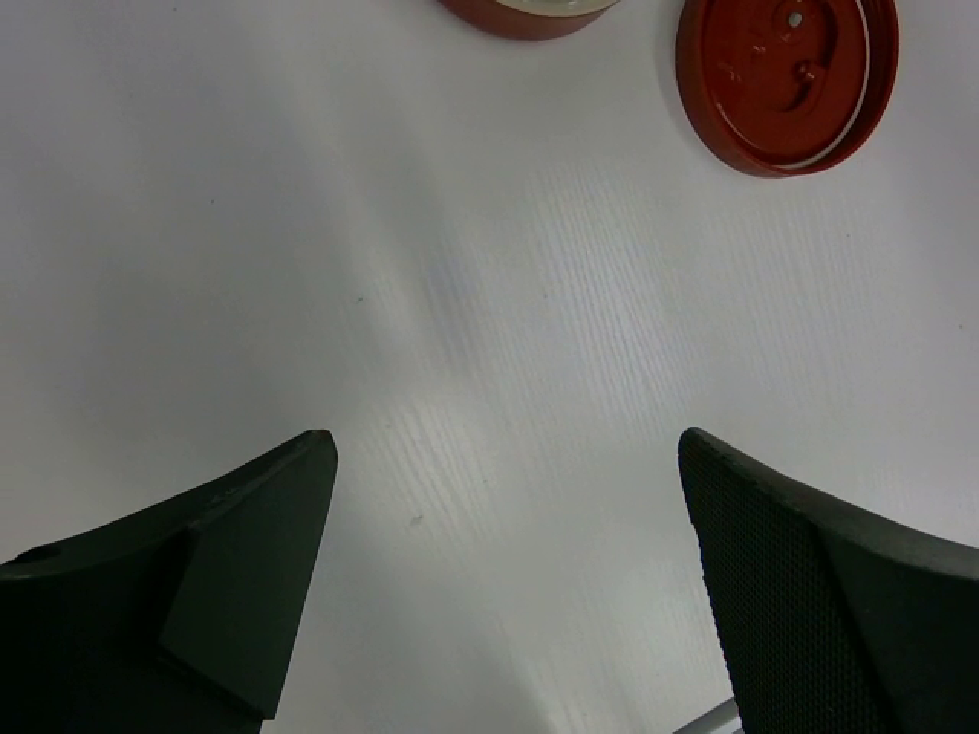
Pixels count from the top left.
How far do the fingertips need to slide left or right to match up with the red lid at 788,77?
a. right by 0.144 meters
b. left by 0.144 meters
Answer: a
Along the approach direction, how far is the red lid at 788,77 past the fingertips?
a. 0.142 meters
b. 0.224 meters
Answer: b
